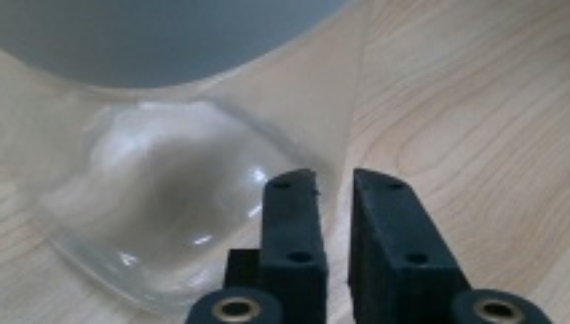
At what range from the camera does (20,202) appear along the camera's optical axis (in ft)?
0.665

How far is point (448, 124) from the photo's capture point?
0.235 m

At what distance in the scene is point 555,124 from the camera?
23.9 cm

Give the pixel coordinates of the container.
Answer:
(151, 68)

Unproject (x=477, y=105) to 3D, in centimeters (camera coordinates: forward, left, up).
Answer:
(24.3, -7.9, 2.3)

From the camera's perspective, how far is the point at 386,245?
3.29 inches

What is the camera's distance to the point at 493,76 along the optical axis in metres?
0.255

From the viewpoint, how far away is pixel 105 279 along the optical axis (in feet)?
0.609

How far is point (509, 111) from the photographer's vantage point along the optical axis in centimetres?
24.1

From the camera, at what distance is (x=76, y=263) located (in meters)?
0.188

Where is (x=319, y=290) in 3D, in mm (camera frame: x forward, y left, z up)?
(79, -5, -18)
